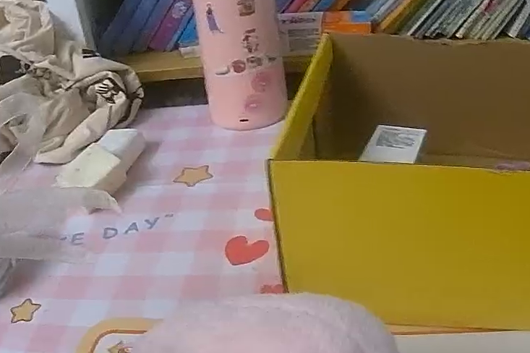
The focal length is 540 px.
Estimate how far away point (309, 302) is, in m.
0.15
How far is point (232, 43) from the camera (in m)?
0.50
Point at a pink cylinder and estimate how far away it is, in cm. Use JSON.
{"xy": [238, 44], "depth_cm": 50.4}
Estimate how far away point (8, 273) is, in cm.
41.0
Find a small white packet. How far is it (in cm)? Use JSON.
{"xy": [394, 142], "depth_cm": 40.7}
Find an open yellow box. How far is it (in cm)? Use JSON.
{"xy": [477, 250], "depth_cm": 28.7}
